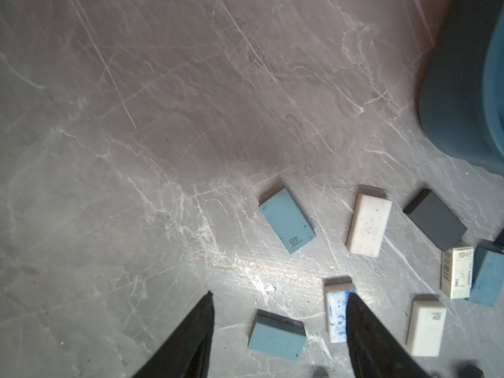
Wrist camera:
Is a small leftward camera yaw a good way to centre the white block eraser located at [373, 208]? -> no
Would a small move of the gripper to the camera's right take it farther from the white block eraser located at [373, 208]? -> no
